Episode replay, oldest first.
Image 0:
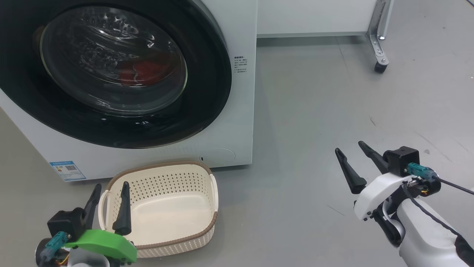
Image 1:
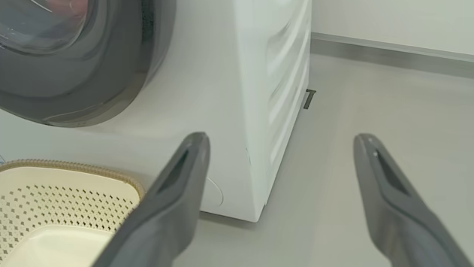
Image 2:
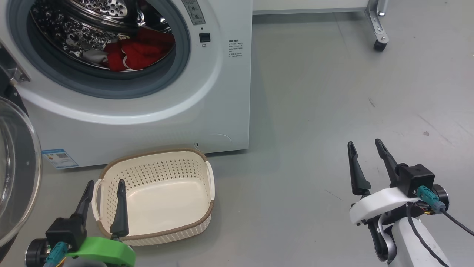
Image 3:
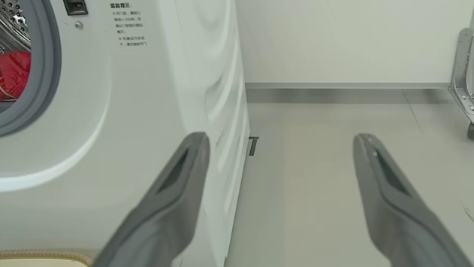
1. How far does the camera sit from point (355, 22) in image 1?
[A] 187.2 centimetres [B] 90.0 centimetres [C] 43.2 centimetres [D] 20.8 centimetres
B
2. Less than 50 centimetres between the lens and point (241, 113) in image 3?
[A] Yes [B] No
B
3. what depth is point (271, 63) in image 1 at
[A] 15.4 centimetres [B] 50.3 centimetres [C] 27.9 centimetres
B
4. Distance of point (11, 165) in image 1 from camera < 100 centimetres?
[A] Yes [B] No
A
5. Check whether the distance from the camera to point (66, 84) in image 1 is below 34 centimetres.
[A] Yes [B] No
B
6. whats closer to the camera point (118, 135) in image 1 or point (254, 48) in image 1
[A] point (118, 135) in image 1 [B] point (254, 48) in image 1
B
